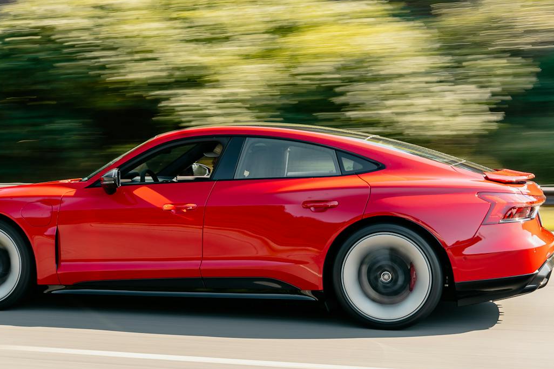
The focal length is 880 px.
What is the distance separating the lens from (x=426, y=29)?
14.8 m

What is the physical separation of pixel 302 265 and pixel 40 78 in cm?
1009

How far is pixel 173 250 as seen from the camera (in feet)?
19.7

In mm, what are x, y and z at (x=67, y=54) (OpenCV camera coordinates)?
(-3530, -2202, 14527)

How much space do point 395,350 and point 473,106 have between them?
27.8ft

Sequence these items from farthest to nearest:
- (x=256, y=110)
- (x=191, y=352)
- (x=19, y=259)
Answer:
(x=256, y=110) → (x=19, y=259) → (x=191, y=352)

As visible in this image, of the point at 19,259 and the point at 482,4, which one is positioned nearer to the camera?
the point at 19,259

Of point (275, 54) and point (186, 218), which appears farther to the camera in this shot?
point (275, 54)

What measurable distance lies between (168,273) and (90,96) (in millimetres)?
9208

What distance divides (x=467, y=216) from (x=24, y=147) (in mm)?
10975

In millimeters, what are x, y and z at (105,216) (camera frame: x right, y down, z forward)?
(-1212, 224, 6125)

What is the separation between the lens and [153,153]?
626 centimetres

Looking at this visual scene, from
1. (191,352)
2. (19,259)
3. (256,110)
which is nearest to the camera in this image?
(191,352)

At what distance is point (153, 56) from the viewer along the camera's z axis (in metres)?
14.1

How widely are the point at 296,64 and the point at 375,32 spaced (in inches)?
55.9

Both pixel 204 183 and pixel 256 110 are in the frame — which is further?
pixel 256 110

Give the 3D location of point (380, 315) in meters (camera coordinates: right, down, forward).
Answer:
(0.67, 0.85, 5.84)

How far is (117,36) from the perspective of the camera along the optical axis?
14288 millimetres

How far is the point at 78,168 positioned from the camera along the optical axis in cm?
1507

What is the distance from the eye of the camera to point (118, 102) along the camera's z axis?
14.5m

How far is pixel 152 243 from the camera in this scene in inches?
238

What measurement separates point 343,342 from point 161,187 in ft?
5.41

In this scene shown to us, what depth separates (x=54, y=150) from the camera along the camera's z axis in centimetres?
1504
